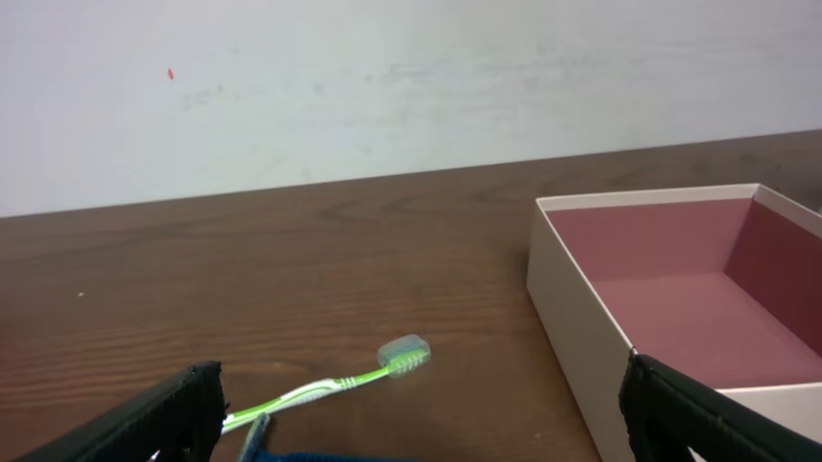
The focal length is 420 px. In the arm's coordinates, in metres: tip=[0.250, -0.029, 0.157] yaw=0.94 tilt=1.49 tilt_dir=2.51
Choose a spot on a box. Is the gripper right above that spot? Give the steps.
Box: at (674, 271)
Spot straight below the gripper: below the picture
Error right in the picture ≈ 0.240 m
Error up in the picture ≈ 0.252 m
Picture right, in the arm's axes = (cos(yaw), sin(yaw)) = (cos(0.94), sin(0.94)) = (0.590, 0.808)
Picture up, in the arm's axes = (-sin(yaw), cos(yaw)) = (-0.808, 0.590)
Move = error right * picture right + error up * picture up = 0.240 * (0.590, 0.808) + 0.252 * (-0.808, 0.590) = (-0.062, 0.343) m
Target = tip + move = (0.250, -0.029) + (-0.062, 0.343) = (0.188, 0.314) m
Length of the move = sqrt((-0.062)^2 + 0.343^2) = 0.349 m
Lined up (within 0.02 m)? 0.349 >= 0.02, so no
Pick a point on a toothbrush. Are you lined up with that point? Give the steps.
Toothbrush: at (403, 353)
Spot straight below the gripper: below the picture
Error right in the picture ≈ -0.012 m
Error up in the picture ≈ 0.161 m
Picture right, in the arm's axes = (cos(yaw), sin(yaw)) = (cos(0.94), sin(0.94)) = (0.590, 0.808)
Picture up, in the arm's axes = (-sin(yaw), cos(yaw)) = (-0.808, 0.590)
Move = error right * picture right + error up * picture up = -0.012 * (0.590, 0.808) + 0.161 * (-0.808, 0.590) = (-0.137, 0.085) m
Target = tip + move = (0.250, -0.029) + (-0.137, 0.085) = (0.113, 0.056) m
Length of the move = sqrt((-0.137)^2 + 0.085^2) = 0.161 m
Lined up (within 0.02 m)? 0.161 >= 0.02, so no
